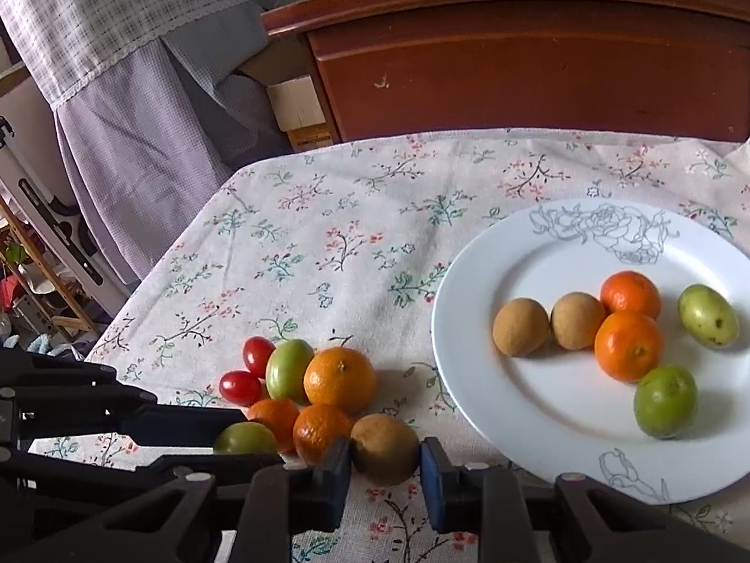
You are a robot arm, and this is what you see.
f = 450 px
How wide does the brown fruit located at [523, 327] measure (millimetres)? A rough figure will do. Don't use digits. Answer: Twenty-nine millimetres
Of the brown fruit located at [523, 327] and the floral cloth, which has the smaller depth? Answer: The brown fruit
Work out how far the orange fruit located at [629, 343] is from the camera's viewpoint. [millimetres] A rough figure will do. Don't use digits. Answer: One hundred seventy-three millimetres
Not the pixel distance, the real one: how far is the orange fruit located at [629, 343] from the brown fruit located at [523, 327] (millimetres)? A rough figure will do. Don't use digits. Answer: Fifty millimetres
